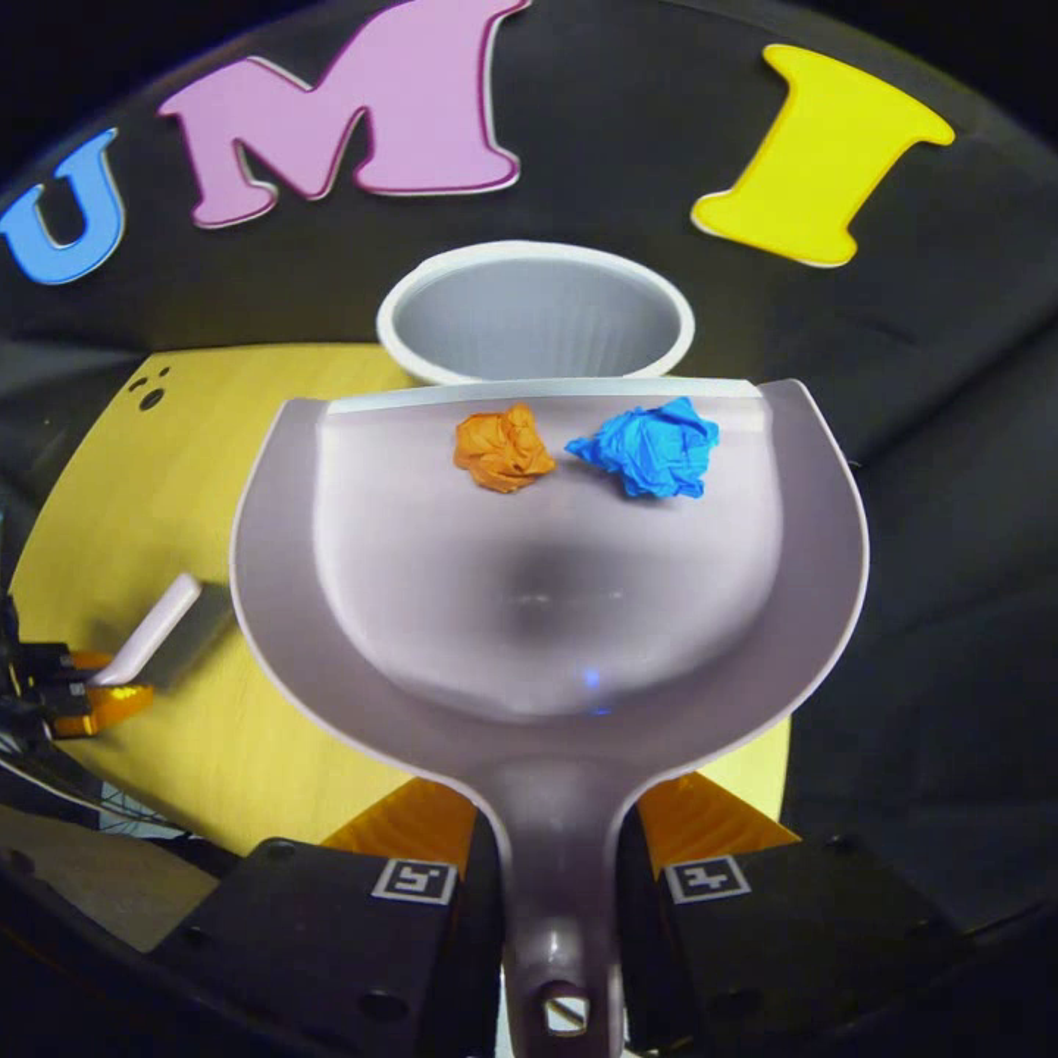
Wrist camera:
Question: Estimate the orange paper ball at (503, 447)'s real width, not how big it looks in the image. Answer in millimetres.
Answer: In reality, the orange paper ball at (503, 447) is 32 millimetres wide.

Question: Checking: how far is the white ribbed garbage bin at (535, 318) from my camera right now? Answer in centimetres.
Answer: The camera sees the white ribbed garbage bin at (535, 318) at a depth of 41.9 centimetres.

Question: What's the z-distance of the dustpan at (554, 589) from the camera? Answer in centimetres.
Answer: The dustpan at (554, 589) is at a depth of 16.6 centimetres.

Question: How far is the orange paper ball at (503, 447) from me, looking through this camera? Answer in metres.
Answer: The estimated depth of the orange paper ball at (503, 447) from the camera is 0.169 metres.

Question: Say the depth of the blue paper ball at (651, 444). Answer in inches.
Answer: The range from the camera to the blue paper ball at (651, 444) is 6.1 inches.

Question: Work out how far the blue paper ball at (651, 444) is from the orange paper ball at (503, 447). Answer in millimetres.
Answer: A string stretched from the blue paper ball at (651, 444) to the orange paper ball at (503, 447) would measure 54 millimetres.

